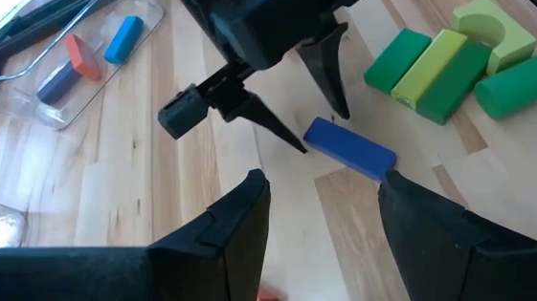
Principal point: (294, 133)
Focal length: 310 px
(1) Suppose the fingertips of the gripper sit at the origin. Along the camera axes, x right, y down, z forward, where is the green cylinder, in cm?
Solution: (15.6, -5.5, 10.3)
